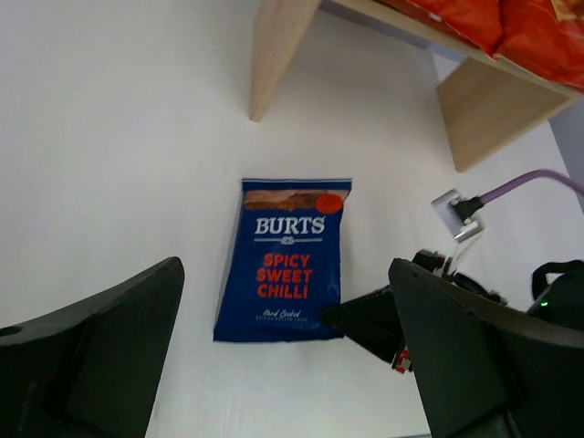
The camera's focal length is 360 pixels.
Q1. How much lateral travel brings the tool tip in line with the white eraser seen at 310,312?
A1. I'd need a view that shows the white eraser, and this one doesn't.

Q2. Find any bag. Give the pixel, then the depth in millimeters.
A2. 285,260, 384 millimeters

